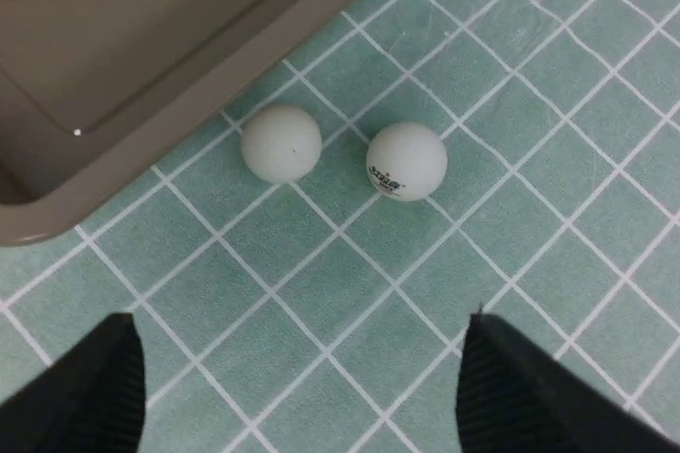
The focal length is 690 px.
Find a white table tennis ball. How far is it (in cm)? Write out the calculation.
Pixel: (280, 137)
Opposite edges: (241, 143), (321, 143)
Apparent span = 321 - 241 = 80 px
Physical span ≈ 3.8 cm
Distance from the camera = focal length * physical span / apparent span = 690 * 3.8 / 80 = 32.8 cm
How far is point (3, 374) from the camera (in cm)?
30.5
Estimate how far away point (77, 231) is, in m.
0.333
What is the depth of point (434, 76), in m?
0.391
